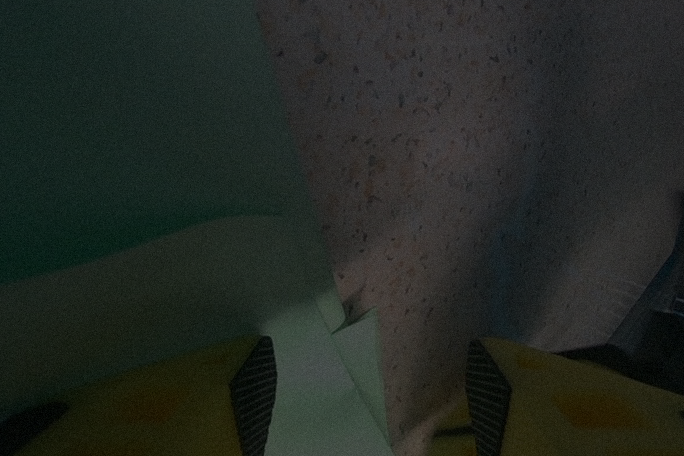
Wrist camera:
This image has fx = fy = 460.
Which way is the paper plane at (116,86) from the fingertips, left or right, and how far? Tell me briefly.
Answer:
Just about 3.6 centimetres left.
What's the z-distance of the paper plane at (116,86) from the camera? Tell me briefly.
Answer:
It's roughly 6.4 centimetres from the lens.
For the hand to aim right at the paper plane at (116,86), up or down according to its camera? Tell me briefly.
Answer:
Go up.
